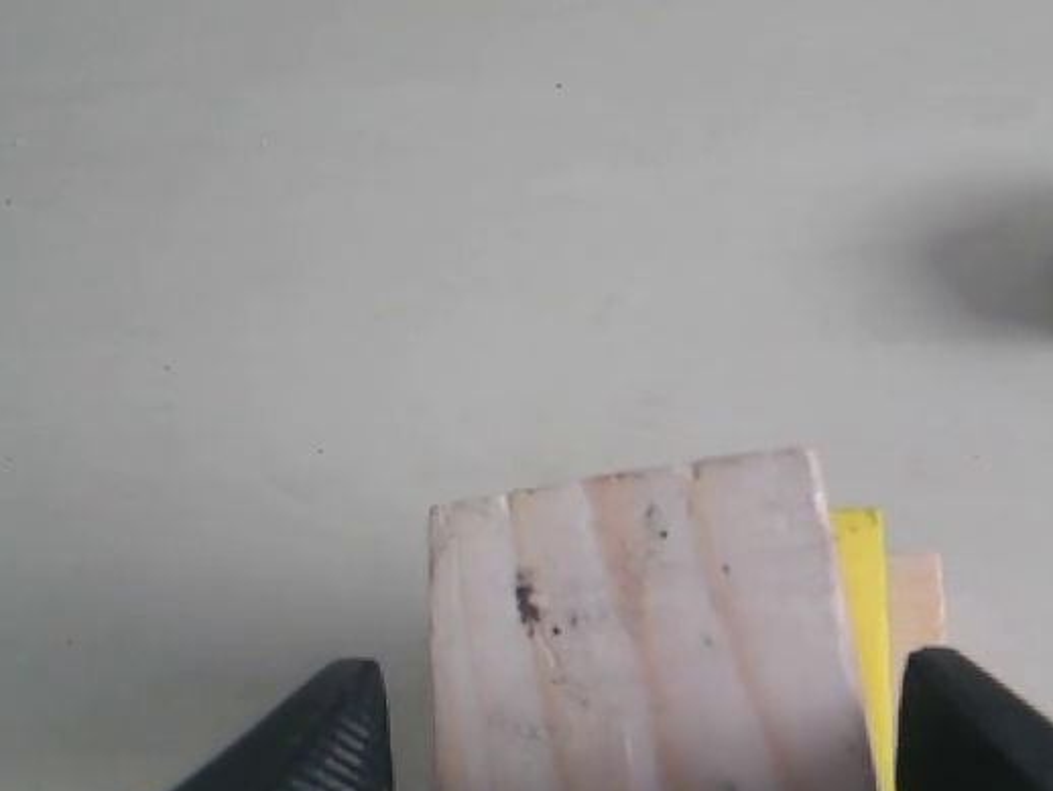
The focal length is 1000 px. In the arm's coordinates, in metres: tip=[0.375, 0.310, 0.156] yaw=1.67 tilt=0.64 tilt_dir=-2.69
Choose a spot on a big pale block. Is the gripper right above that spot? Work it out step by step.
Big pale block: at (655, 737)
Spot straight below the gripper: (644, 731)
Error right in the picture: about 0.004 m
Error up in the picture: about 0.001 m
Picture right, in the arm's axes = (cos(yaw), sin(yaw)) = (cos(1.67), sin(1.67)) = (-0.099, 0.995)
Picture up, in the arm's axes = (-sin(yaw), cos(yaw)) = (-0.995, -0.099)
Move = error right * picture right + error up * picture up = 0.004 * (-0.099, 0.995) + 0.001 * (-0.995, -0.099) = (-0.001, 0.004) m
Goal = tip + move = (0.375, 0.310) + (-0.001, 0.004) = (0.374, 0.314) m
Distance to move = sqrt((-0.001)^2 + 0.004^2) = 0.004 m
Lined up (within 0.02 m)? 0.004 < 0.02, so yes
